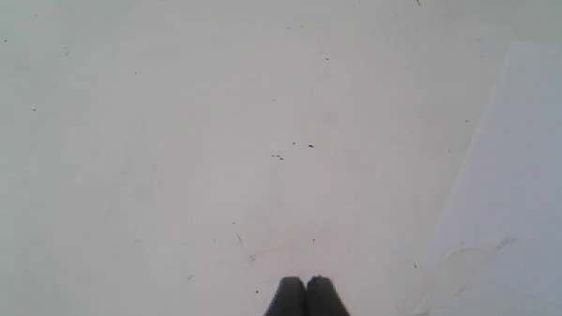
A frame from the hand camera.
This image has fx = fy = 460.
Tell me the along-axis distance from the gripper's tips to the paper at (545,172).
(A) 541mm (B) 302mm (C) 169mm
(C) 169mm
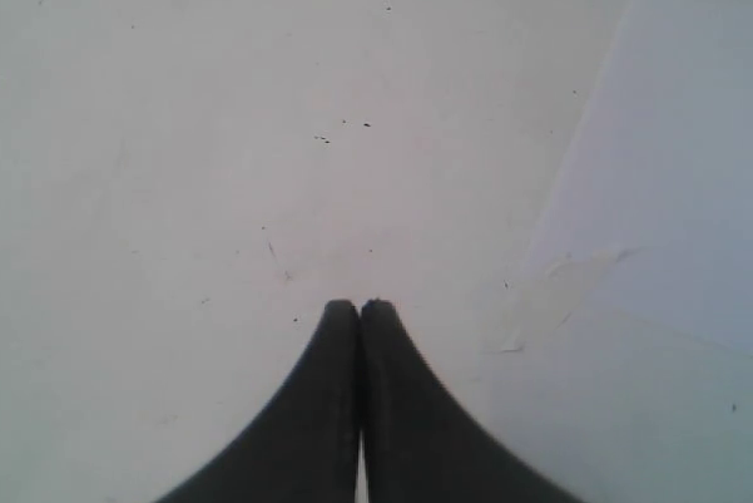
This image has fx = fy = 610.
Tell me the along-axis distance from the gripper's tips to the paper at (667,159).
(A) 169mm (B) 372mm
(A) 169mm
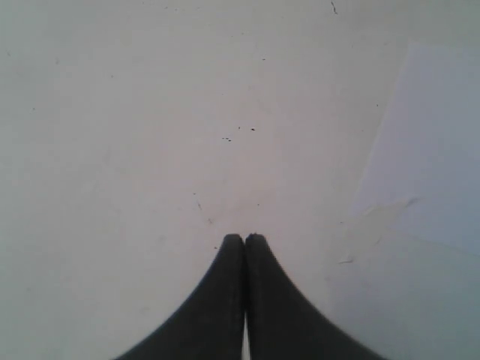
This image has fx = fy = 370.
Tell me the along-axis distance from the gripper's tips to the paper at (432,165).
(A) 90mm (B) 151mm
(B) 151mm
